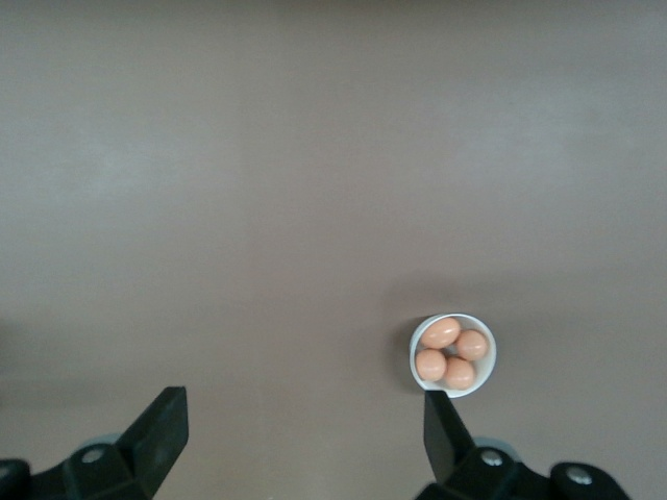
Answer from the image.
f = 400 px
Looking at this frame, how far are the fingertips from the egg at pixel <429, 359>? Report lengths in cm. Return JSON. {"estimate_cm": 40.8}
